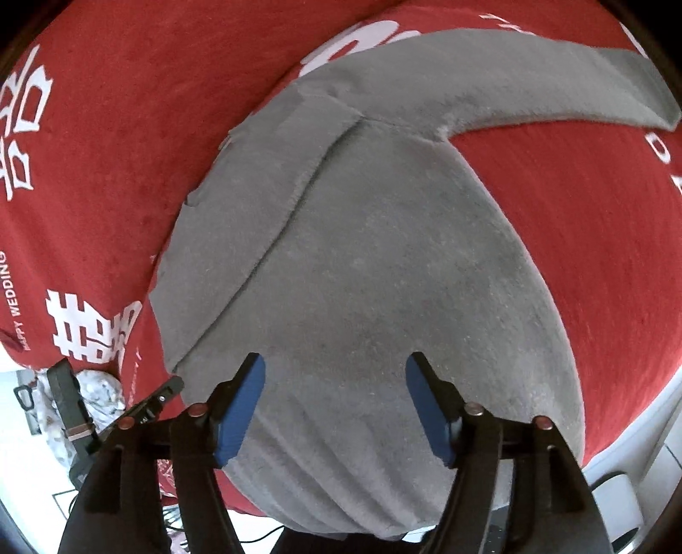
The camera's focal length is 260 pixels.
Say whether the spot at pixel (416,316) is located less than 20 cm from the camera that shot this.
yes
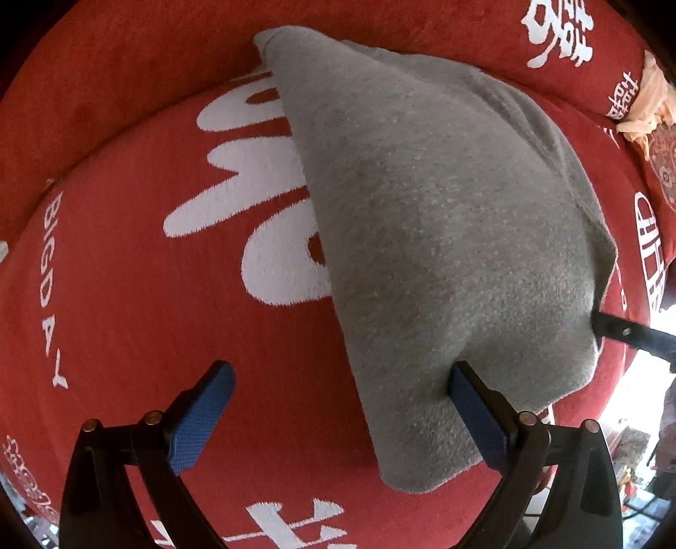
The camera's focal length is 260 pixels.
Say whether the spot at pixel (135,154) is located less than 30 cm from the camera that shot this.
yes
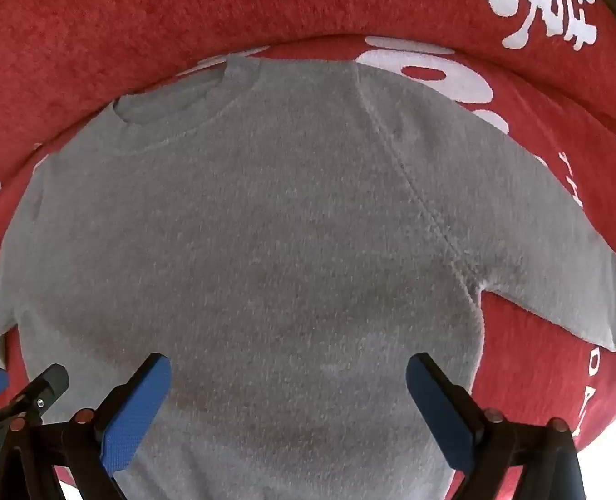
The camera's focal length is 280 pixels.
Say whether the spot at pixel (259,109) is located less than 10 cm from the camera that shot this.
no
